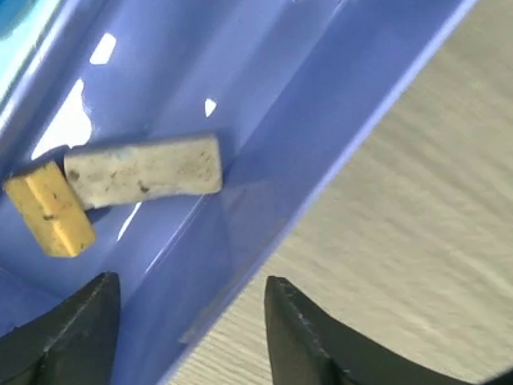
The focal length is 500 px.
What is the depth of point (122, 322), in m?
0.199
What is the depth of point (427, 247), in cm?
21.4
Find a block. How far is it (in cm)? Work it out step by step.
Pixel: (41, 195)
Endpoints: (28, 173), (77, 255)
Size in pixels = √((77 - 28)² + (255 - 173)²) = 96 px
True size ≈ 3.2 cm
Depth = focal length × true size / size in pixels = 500 × 3.2 / 96 = 16.7 cm
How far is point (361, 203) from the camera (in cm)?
20.4
